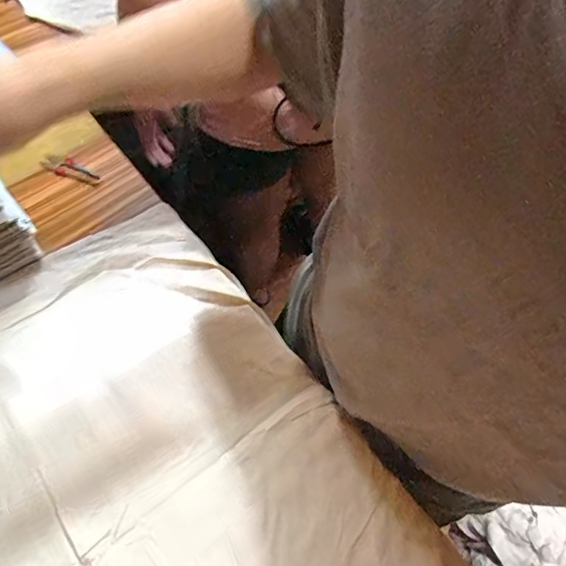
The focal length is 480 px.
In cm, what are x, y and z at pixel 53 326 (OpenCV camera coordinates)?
(-27.0, 5.0, 56.5)

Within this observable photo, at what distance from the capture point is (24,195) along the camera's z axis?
666 millimetres

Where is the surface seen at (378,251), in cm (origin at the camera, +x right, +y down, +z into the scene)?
(6.3, -2.1, 31.5)

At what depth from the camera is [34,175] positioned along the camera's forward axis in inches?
26.96

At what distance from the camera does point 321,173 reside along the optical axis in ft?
3.573

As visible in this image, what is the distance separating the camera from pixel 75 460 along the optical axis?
50.1 cm

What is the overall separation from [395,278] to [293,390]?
0.262 meters

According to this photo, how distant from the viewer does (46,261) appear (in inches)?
24.04

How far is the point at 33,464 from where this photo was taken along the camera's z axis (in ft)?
1.629

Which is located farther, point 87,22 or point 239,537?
point 87,22

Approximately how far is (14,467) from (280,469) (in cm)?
27.0

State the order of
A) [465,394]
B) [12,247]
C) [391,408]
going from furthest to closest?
[12,247] > [391,408] > [465,394]

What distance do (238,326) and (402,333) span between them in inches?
10.83

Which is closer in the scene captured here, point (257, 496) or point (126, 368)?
point (257, 496)

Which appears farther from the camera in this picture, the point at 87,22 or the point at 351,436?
the point at 87,22

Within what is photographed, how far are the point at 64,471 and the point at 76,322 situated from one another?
16.5 centimetres

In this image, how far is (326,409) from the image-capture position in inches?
20.55

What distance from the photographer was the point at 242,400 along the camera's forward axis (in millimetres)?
532

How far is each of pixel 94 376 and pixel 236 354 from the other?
15.9cm

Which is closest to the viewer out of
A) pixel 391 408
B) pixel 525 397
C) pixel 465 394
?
pixel 525 397

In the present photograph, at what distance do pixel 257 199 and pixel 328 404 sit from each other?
24.50 inches

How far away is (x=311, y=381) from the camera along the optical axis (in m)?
0.541

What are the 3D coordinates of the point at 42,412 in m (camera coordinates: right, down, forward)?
(-0.258, 0.139, 0.521)
